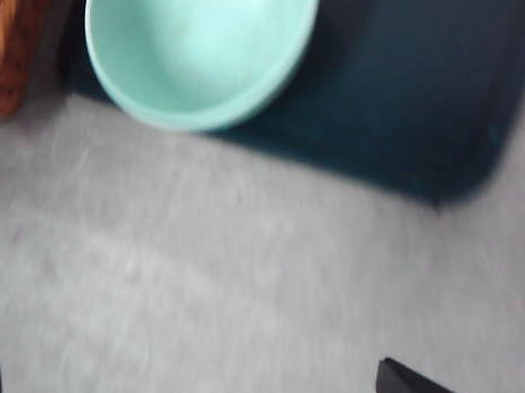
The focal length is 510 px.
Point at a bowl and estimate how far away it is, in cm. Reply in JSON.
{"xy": [193, 56], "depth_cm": 30.4}
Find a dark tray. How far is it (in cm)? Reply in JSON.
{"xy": [405, 92], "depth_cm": 26.5}
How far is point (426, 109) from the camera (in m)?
0.261
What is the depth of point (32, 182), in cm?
35.1
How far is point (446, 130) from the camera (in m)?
0.258
